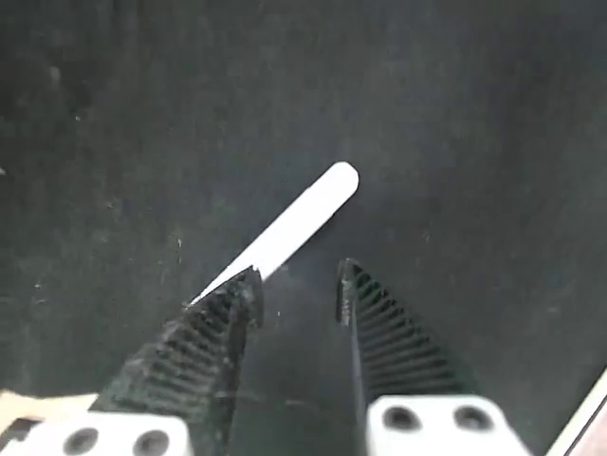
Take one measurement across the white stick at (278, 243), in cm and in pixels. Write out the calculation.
Actual span ≈ 1.5 cm
Edge pixels: (264, 229), (291, 256)
Apparent span = sqrt((291 - 264)^2 + (256 - 229)^2) = 38 px
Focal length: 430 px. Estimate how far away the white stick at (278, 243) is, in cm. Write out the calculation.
Distance from the camera = focal length * actual span / apparent span = 430 * 1.5 / 38 = 17.0 cm
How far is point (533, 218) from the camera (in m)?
0.188
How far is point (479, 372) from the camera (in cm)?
19.9
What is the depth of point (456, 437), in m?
0.074
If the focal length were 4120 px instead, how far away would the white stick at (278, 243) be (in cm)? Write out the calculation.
Distance from the camera = focal length * actual span / apparent span = 4120 * 1.5 / 38 = 162.6 cm
